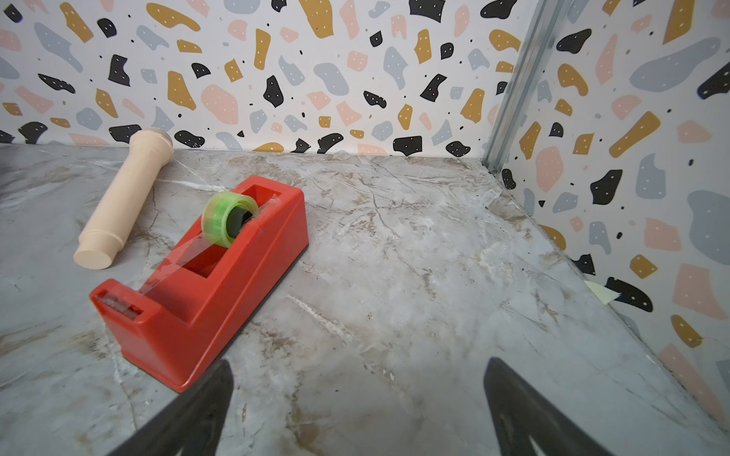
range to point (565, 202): 14.4 inches
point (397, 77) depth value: 16.8 inches
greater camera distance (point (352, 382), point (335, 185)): point (335, 185)
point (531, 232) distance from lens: 12.5 inches
